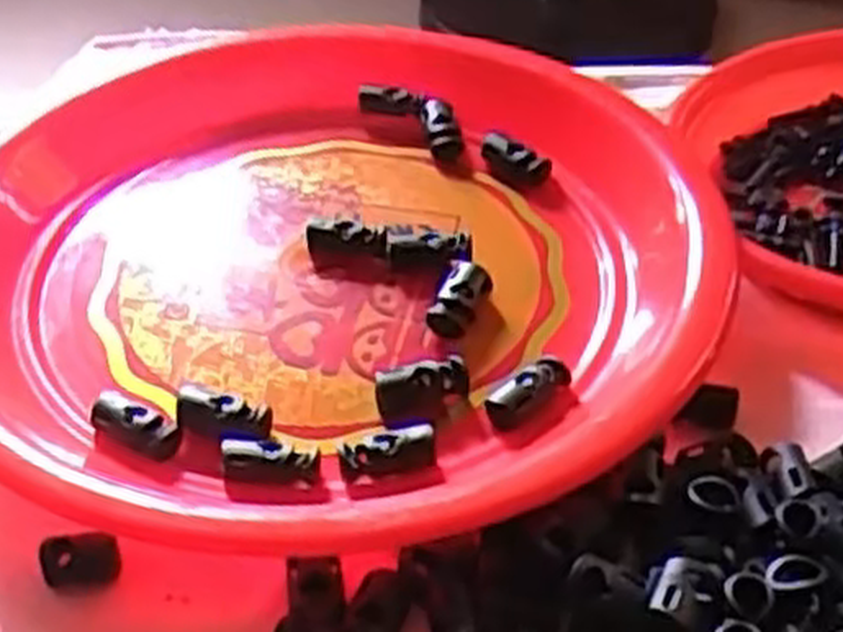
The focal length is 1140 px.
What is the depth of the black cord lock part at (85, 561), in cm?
29.6
